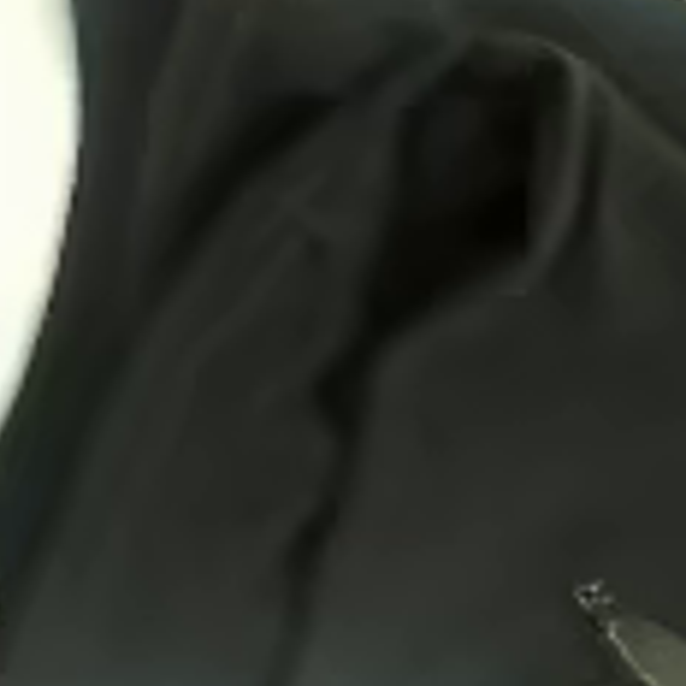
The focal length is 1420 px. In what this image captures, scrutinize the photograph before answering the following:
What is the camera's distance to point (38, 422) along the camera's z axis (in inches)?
10.48

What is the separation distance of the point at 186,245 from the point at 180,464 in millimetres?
45

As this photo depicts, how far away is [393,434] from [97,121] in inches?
3.83

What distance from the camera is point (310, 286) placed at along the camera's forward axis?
29.1 cm

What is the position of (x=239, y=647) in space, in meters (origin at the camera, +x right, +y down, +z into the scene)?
(-0.022, 0.066, 0.305)

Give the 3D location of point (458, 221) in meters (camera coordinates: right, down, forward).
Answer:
(0.025, -0.026, 0.307)

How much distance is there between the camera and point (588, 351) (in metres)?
0.338

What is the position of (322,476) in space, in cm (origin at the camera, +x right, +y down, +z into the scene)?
(-0.4, 2.9, 30.5)

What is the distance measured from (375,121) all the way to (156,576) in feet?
0.336

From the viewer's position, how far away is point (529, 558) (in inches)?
13.57

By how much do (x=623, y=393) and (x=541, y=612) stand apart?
5.8 cm

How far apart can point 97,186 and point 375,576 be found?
0.113m

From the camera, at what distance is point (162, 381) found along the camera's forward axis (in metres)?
0.276

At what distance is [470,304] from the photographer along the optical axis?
0.313 metres

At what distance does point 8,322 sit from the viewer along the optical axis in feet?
0.846

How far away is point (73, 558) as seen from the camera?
10.88 inches

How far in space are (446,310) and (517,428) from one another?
39 millimetres

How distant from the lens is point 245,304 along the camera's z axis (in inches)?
11.14
